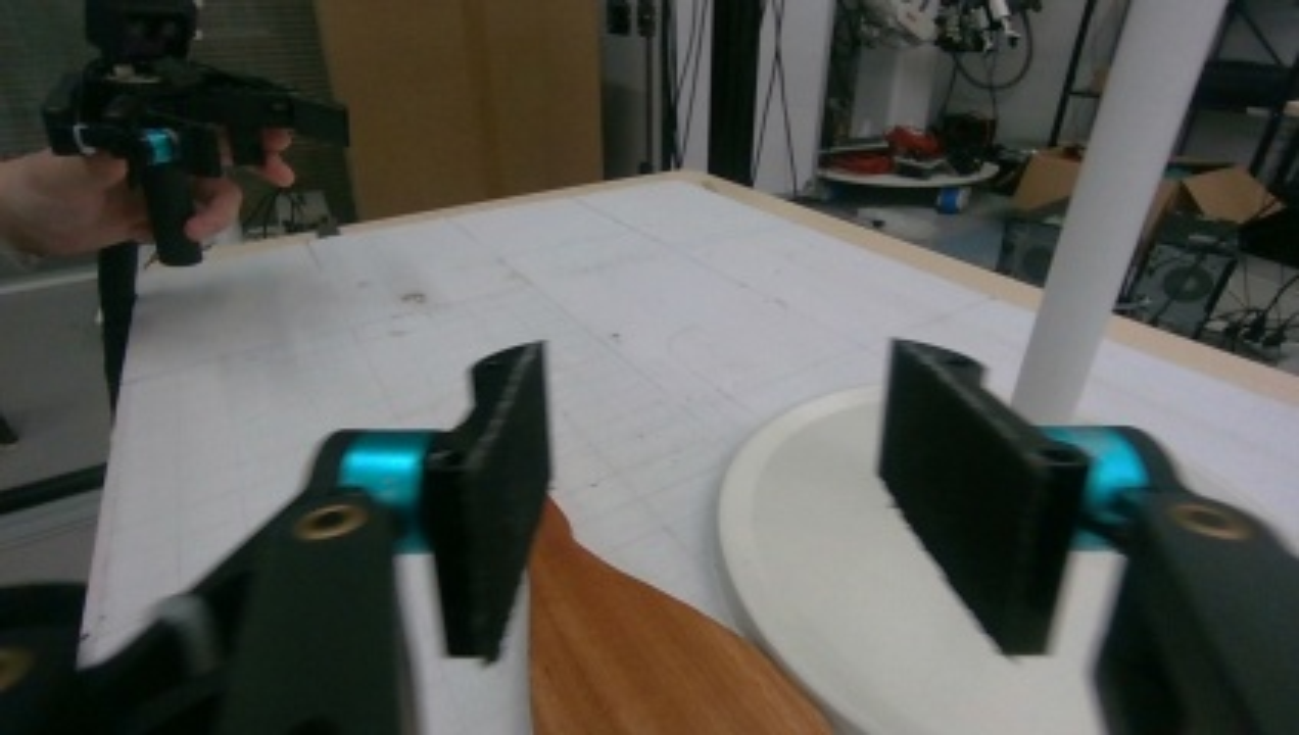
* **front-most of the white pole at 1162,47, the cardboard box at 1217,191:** the white pole
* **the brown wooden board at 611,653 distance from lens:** 20.5 centimetres
